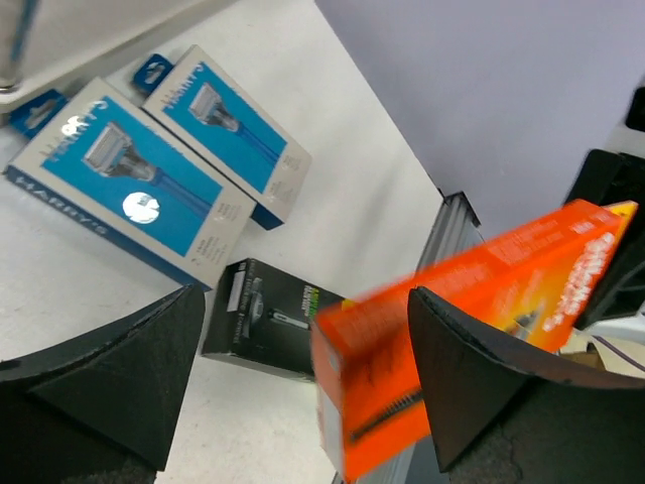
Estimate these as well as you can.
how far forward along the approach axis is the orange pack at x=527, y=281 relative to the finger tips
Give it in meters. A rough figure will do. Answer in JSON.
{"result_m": 0.03}

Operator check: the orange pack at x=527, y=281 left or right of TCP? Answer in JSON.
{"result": "right"}

